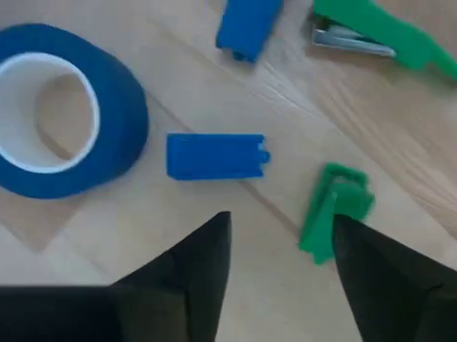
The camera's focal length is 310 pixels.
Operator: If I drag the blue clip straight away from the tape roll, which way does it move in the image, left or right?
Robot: Right.
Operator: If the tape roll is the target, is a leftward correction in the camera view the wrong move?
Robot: No.
